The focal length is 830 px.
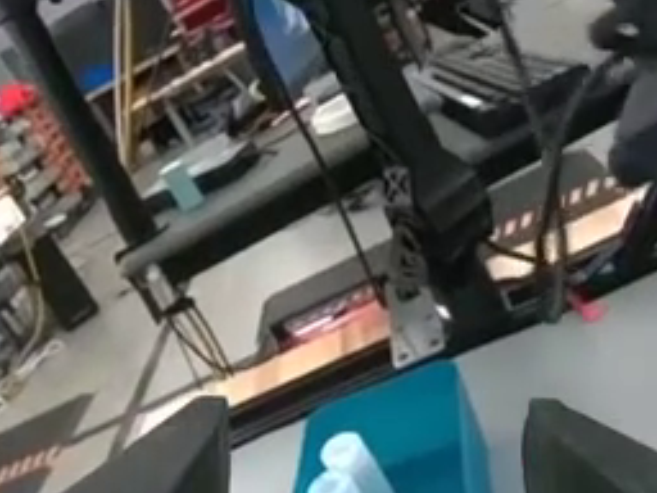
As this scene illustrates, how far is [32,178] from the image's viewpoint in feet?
16.07

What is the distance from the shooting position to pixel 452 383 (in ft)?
2.01

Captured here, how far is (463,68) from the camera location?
125.0cm

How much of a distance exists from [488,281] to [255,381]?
27.7 centimetres

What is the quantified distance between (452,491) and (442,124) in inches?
26.54

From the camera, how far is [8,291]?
4.65m

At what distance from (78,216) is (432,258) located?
15.640ft

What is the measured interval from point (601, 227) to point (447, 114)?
1.413 feet

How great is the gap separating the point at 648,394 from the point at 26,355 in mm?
4306

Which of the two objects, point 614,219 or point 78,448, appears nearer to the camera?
point 614,219

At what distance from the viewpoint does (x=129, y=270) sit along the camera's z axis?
3.509 feet

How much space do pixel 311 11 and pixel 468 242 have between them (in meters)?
0.23

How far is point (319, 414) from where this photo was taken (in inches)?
24.79

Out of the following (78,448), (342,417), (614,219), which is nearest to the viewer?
(342,417)

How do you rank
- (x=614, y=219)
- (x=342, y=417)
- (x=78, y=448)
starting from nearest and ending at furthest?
(x=342, y=417) → (x=614, y=219) → (x=78, y=448)

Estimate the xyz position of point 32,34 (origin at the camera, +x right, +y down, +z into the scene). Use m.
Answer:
(-0.361, -0.256, 1.009)

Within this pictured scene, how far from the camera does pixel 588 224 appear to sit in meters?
0.80

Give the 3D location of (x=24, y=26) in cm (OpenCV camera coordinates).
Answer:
(-36.9, -26.5, 100.6)

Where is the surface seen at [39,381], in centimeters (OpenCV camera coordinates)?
(-142.5, 66.5, 402.3)

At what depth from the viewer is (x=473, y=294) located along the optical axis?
0.74 meters

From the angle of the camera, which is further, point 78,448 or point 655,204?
point 78,448

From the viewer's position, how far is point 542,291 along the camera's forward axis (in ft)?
2.39
